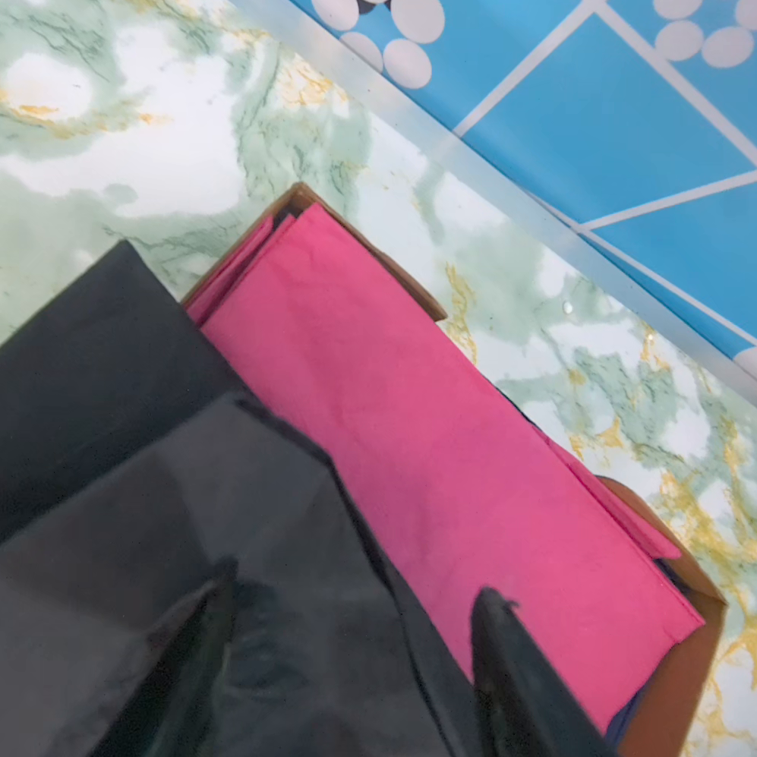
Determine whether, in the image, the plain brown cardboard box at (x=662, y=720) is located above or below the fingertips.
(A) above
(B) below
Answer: B
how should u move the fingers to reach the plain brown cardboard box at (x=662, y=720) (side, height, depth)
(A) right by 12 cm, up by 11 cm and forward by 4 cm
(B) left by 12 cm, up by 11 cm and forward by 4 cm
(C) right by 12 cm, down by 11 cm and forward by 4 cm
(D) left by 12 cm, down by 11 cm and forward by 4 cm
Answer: C
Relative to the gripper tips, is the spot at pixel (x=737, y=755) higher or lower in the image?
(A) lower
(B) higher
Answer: A
